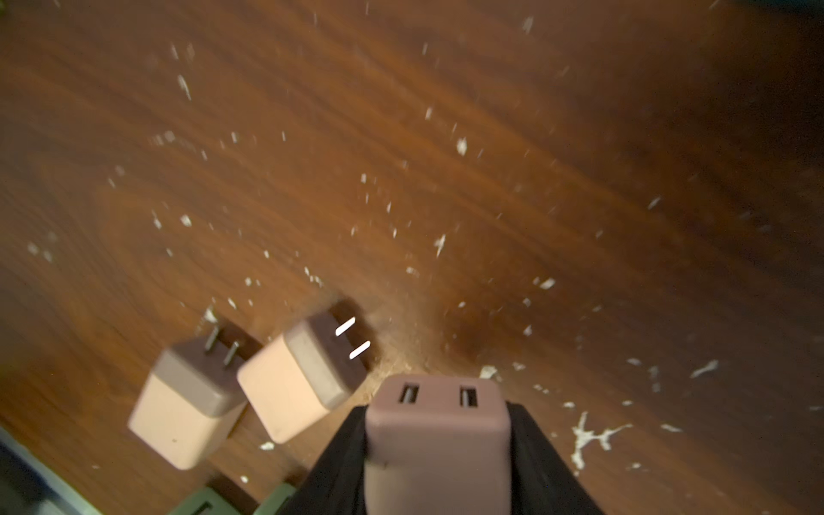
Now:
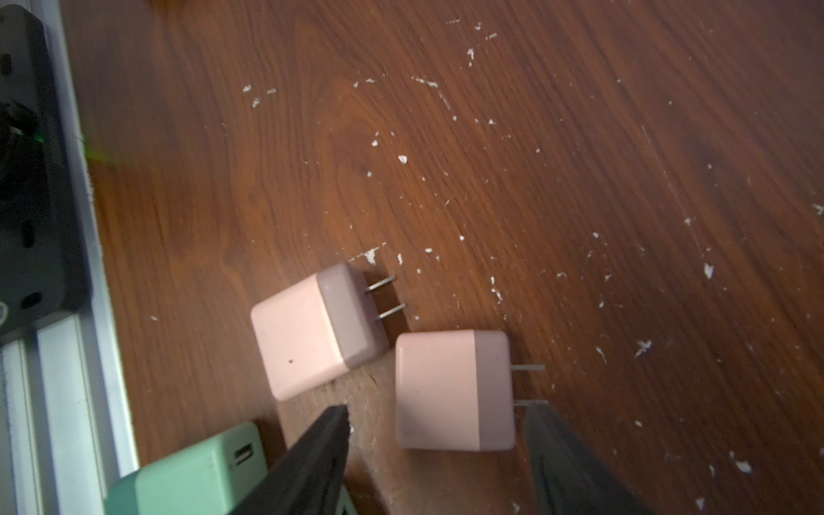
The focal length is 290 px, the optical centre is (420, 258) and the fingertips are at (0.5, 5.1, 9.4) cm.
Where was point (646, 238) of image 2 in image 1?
[405, 152]
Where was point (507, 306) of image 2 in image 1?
[327, 284]
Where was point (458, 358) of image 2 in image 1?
[282, 360]
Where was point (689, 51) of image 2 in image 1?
out of view
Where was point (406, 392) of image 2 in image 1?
[260, 408]
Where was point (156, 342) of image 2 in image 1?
[108, 481]
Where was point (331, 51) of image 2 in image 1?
[71, 165]
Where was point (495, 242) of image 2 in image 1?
[293, 239]
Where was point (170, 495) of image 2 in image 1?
out of view
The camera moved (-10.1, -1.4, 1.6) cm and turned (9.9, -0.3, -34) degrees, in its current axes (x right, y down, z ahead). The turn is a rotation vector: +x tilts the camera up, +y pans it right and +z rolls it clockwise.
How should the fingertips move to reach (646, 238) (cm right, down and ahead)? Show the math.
Match in image 1: (405, 152)
Lens distortion: small
With the camera's turn undone = (405, 152) rotated by (-9.9, 0.3, 34) degrees = (452, 213)
Disparity in x = 452 - 646 = -194 px
Pixels from centre = 452 - 420 = 32 px
Depth = (focal length * move right - pixels from centre * move ahead) / disparity = (290 * (-10.1) - 32 * 1.6) / (-194) = (-2929 - 51.2) / (-194) = -2980.2 / (-194) = 15.4 cm
Right of the camera = (x - centre x) * depth / focal length = (646 - 420) * 15.4 / 290 = 12.0 cm
Down from the camera = (y - centre y) * depth / focal length = (238 - 258) * 15.4 / 290 = -1.1 cm
Offset = (right, down, depth) - fingertips = (12.0, -1.1, 15.4) - (0.5, 5.1, 9.4) = (11.5, -6.2, 6.0) cm
Between the fingers? no
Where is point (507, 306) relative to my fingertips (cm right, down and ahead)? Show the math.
Match in image 1: (327, 284)
Lens distortion: small
With the camera's turn undone = (327, 284) rotated by (-9.9, 0.3, 34) degrees = (314, 275)
Disparity in x = 314 - 507 = -193 px
Pixels from centre = 314 - 420 = -106 px
Depth = (focal length * move right - pixels from centre * move ahead) / disparity = (290 * (-10.1) - (-106) * 1.6) / (-193) = (-2929 - (-169.6)) / (-193) = -2759.4 / (-193) = 14.3 cm
Right of the camera ≈ 4.3 cm
Down from the camera ≈ 2.2 cm
Offset = (right, down, depth) - fingertips = (4.3, 2.2, 14.3) - (0.5, 5.1, 9.4) = (3.8, -2.9, 4.9) cm
Between the fingers? no
